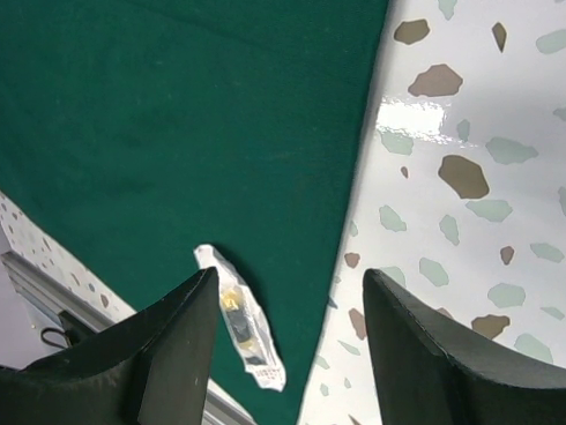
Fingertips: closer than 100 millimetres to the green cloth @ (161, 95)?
no

